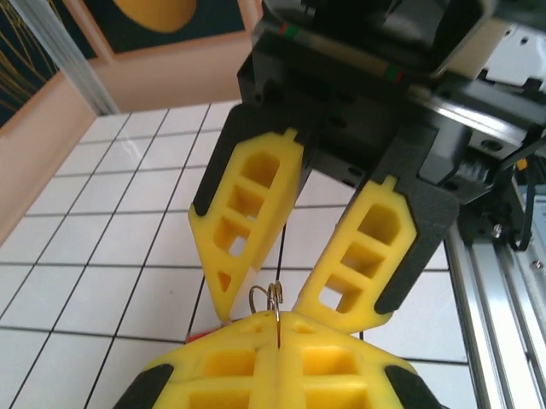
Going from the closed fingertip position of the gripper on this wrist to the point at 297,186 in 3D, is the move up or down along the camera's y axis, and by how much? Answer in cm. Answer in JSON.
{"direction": "up", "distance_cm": 4.2}

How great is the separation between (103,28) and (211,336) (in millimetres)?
815

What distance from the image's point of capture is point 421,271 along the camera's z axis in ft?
0.322

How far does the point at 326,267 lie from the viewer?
0.102 meters

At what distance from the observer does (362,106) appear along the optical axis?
10.6 cm

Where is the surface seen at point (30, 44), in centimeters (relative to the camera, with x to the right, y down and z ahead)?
(-48.9, -32.9, 67.8)

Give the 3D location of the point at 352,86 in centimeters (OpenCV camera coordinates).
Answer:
(2.5, -3.7, 10.3)

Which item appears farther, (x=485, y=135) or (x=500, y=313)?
(x=500, y=313)

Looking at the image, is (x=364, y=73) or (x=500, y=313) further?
(x=500, y=313)

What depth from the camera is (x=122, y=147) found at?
0.692 metres

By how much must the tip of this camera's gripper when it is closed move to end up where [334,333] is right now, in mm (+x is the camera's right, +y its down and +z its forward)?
(13, -5, -17)

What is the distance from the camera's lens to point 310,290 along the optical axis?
0.335 ft

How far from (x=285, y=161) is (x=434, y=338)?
321mm

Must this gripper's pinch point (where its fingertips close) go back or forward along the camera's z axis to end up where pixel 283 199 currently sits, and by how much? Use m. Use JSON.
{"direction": "forward", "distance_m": 0.019}

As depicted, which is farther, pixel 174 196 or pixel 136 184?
pixel 136 184

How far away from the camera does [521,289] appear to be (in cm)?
35.1

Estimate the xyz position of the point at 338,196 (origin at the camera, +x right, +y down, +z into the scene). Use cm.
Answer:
(9.6, -1.4, 48.4)

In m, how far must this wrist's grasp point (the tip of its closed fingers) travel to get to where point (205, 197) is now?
0.046

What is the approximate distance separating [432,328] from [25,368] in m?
0.487

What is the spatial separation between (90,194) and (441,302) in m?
0.589

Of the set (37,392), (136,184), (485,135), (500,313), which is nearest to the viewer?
(485,135)

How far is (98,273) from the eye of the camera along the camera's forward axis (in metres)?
0.493

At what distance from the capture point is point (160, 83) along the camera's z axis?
2.552 ft

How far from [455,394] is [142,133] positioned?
68.3cm

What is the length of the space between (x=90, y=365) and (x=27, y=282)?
20.4cm

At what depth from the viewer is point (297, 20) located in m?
0.108

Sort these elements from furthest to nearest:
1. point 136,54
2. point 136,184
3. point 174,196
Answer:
point 136,54
point 136,184
point 174,196
